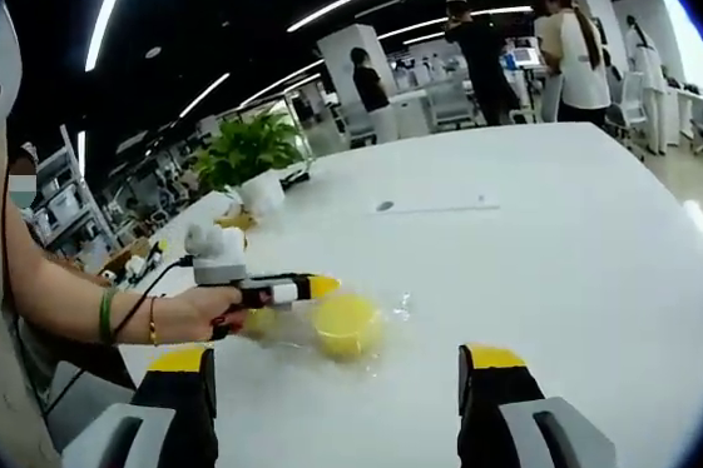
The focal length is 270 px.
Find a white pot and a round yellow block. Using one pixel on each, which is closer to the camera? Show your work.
White pot: at (261, 194), depth ≈ 82.4 cm
Round yellow block: at (347, 320), depth ≈ 29.2 cm
Depths: 29.2 < 82.4
Closer to the camera: round yellow block
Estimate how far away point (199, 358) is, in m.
0.090
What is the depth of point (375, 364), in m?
0.268
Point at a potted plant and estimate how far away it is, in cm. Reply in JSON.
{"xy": [241, 160], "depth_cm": 71.2}
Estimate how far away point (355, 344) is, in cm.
26.6
